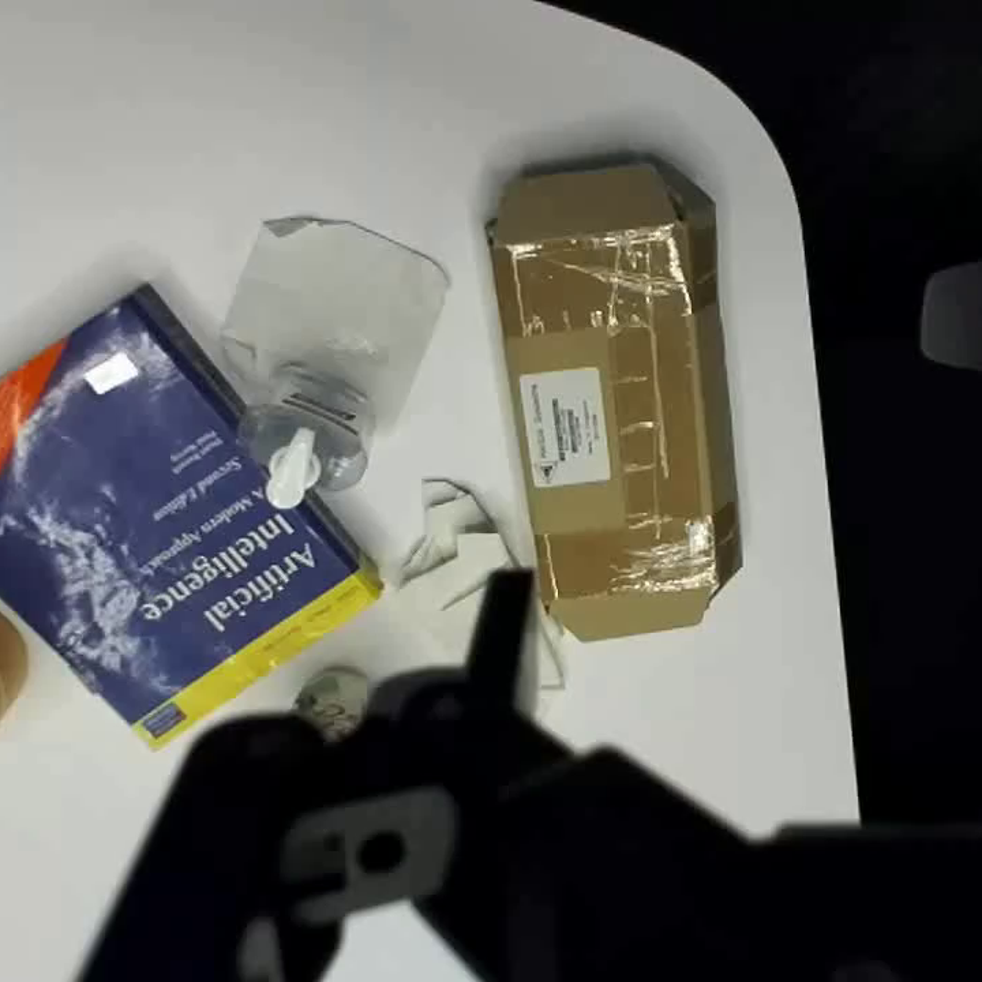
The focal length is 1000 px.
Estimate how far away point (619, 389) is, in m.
0.64
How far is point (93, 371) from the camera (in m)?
0.60
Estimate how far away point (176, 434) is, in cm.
61.6
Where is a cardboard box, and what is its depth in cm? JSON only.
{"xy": [622, 394], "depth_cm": 63.9}
